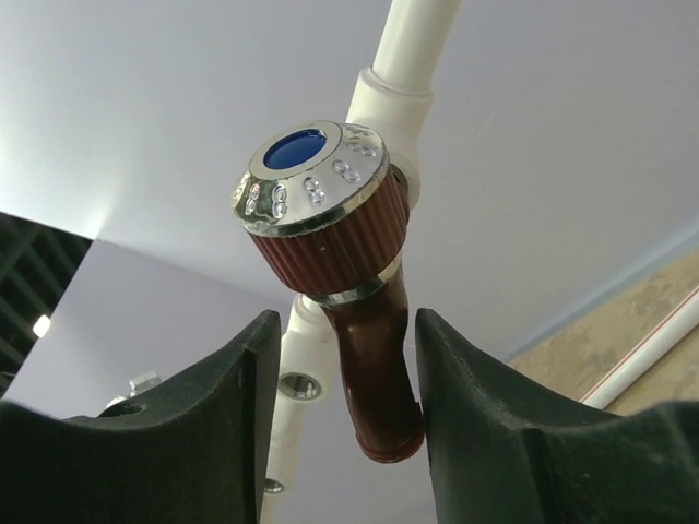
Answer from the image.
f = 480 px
How much more distant than the T-fitting located at (390, 104) is point (404, 465)? Give it in mm.
=> 752 mm.
Quick check: how far is the T-fitting located at (390, 104) from the red faucet located at (324, 218)? Give it in mm.
=> 101 mm.
distance camera the red faucet located at (324, 218)
Give it in mm.
=> 107 mm.
Estimate depth: point (318, 163). Give it in mm.
=> 115 mm.
Let me know whether point (365, 249) is farther from the camera than 70 mm. Answer yes or no.
=> Yes.
Could you estimate how far point (58, 209) is from the camera? Give it in mm.
=> 949 mm.
